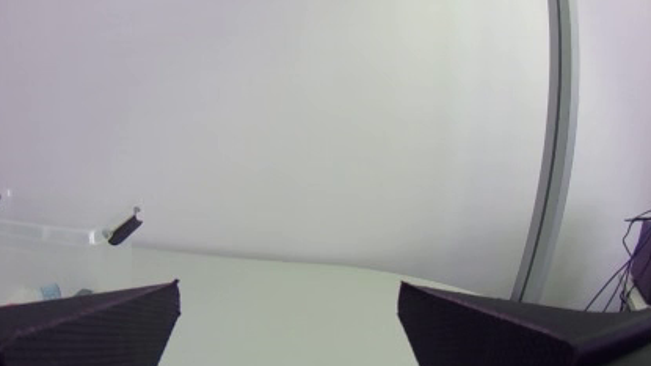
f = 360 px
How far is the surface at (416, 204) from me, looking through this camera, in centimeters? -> That's 83.9 cm.
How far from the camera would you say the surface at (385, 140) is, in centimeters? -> Close to 80.2 cm.
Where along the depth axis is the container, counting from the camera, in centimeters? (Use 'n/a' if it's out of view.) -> Maybe 29.9 cm.
